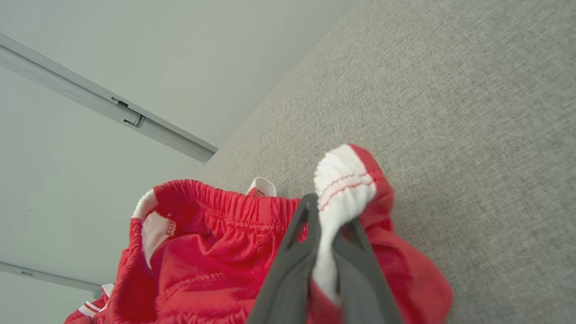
Of pixel (459, 41) and pixel (340, 136), the one nearer the lens is pixel (459, 41).
Looking at pixel (137, 260) and pixel (45, 10), what sits nearer the lens is pixel (137, 260).
The depth at pixel (380, 114) is 6.8 in.
From the look of it, pixel (217, 47) is 24.0 in from the camera.
